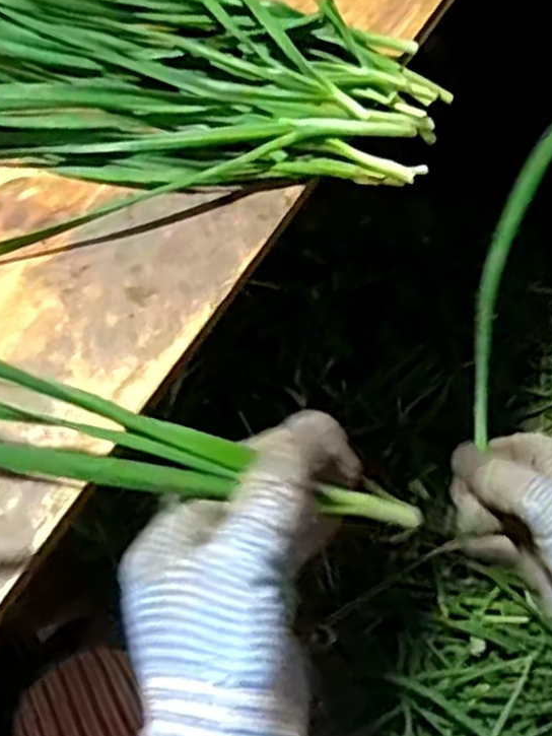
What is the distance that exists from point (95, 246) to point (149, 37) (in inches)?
5.88

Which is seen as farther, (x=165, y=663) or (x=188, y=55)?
(x=188, y=55)

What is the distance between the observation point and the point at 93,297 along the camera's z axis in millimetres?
385

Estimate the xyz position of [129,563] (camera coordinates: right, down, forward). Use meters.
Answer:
(-0.055, 0.073, 0.313)

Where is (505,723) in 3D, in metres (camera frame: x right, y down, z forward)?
(0.224, 0.344, 0.823)

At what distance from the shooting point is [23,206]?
41.5 centimetres

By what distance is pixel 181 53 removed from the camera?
1.501 feet

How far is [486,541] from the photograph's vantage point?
0.440 metres

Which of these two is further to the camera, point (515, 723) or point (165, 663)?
point (515, 723)

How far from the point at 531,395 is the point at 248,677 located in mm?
854

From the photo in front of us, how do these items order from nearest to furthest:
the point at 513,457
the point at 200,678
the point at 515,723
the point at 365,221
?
the point at 200,678 → the point at 513,457 → the point at 515,723 → the point at 365,221

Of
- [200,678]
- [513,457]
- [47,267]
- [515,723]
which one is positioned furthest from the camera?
[515,723]

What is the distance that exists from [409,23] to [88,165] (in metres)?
0.229

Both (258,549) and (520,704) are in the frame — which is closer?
(258,549)

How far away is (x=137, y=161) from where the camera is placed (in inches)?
16.81

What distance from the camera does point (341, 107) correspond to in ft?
1.425

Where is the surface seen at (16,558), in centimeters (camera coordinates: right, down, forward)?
(-10.0, 7.3, 31.9)

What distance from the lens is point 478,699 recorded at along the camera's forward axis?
82.4cm

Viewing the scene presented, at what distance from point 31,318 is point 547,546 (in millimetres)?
269

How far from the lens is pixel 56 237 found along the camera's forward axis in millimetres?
406

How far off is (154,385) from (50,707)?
0.663 feet

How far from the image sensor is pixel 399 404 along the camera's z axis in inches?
39.90

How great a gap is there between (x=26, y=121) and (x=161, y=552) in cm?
26.3
